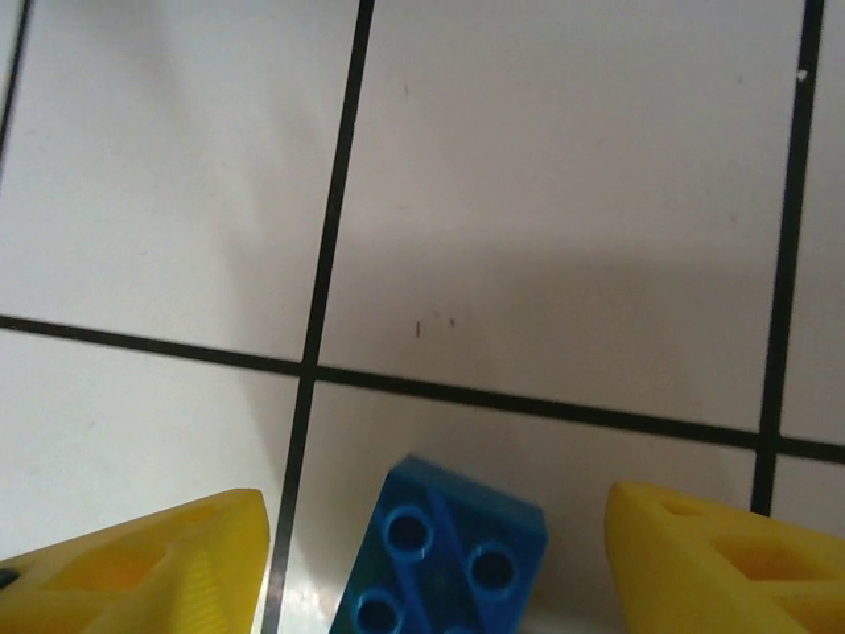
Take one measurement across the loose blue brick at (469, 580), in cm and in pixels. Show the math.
True span: about 3.2 cm
Endpoints: (363, 541), (528, 602)
Span in the image = sqrt((528 - 363)^2 + (602 - 541)^2) = 176 px
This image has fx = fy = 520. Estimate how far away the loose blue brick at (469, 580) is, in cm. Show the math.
Distance from the camera = focal length * true span / span in the image = 520 * 3.2 / 176 = 9.5 cm
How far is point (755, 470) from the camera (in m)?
0.105
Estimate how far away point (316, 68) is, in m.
0.129
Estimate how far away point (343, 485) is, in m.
0.120
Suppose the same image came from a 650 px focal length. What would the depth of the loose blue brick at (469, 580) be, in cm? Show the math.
Distance from the camera = focal length * true span / span in the image = 650 * 3.2 / 176 = 11.8 cm
